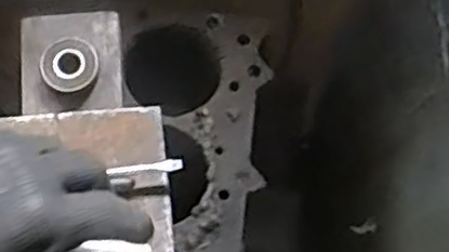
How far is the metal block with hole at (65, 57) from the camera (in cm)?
54.0
